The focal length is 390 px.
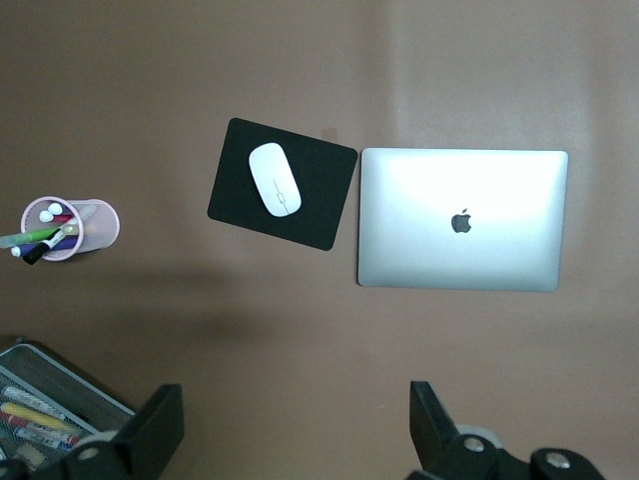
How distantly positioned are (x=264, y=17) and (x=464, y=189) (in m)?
0.40

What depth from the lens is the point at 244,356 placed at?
63.8cm

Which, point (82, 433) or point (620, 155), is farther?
point (82, 433)

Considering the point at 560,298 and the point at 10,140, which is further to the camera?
the point at 10,140

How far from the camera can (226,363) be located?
64.2 centimetres

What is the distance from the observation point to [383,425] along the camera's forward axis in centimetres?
63.3

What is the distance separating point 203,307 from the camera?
0.64m

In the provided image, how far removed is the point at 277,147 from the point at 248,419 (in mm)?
450

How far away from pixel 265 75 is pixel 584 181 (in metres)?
0.50

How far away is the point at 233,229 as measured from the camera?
2.026ft

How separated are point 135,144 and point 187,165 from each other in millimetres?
91

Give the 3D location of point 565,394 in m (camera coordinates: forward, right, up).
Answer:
(0.605, 0.384, -0.237)

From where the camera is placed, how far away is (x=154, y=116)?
607mm

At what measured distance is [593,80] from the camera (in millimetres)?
553

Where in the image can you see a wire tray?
(46, 419)

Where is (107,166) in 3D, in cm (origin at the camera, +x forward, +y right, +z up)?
(62.2, -34.8, 12.6)

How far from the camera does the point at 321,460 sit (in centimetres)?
64.8

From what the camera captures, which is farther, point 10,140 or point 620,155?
point 10,140

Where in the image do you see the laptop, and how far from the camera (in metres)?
[462,219], 0.582 metres
